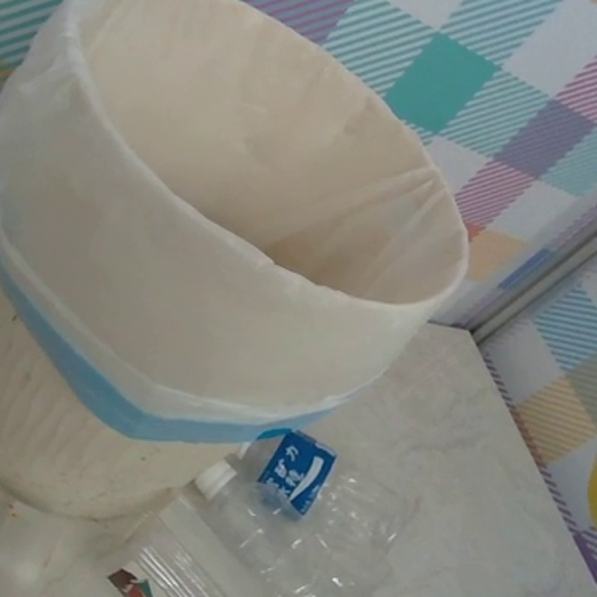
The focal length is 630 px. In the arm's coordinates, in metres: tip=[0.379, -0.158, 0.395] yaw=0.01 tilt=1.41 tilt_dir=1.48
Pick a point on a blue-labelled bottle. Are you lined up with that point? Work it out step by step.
Blue-labelled bottle: pixel (300, 474)
Where the gripper would land if it went straight down: below the image
Error right in the image ≈ 0.226 m
Error up in the image ≈ 0.236 m
Image right, in the arm's axes = (cos(yaw), sin(yaw)) = (cos(0.01), sin(0.01)) = (1.000, 0.010)
Image up, in the arm's axes = (-sin(yaw), cos(yaw)) = (-0.010, 1.000)
Move = error right · image right + error up · image up = 0.226 · (1.000, 0.010) + 0.236 · (-0.010, 1.000) = (0.224, 0.238) m
New position = tip + move = (0.379, -0.158) + (0.224, 0.238) = (0.603, 0.080) m
Distance to move = √(0.224² + 0.238²) = 0.327 m
Lined up (within 0.02 m)? 0.327 ≥ 0.02, so no
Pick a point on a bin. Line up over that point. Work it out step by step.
Bin: pixel (138, 264)
Where the gripper would land if it went straight down: below the image
Error right in the image ≈ -0.001 m
Error up in the image ≈ 0.152 m
Image right, in the arm's axes = (cos(yaw), sin(yaw)) = (cos(0.01), sin(0.01)) = (1.000, 0.010)
Image up, in the arm's axes = (-sin(yaw), cos(yaw)) = (-0.010, 1.000)
Move = error right · image right + error up · image up = -0.001 · (1.000, 0.010) + 0.152 · (-0.010, 1.000) = (-0.003, 0.152) m
New position = tip + move = (0.379, -0.158) + (-0.003, 0.152) = (0.376, -0.006) m
Distance to move = √((-0.003)² + 0.152²) = 0.152 m
Lined up before moving (within 0.02 m)? 0.152 ≥ 0.02, so no
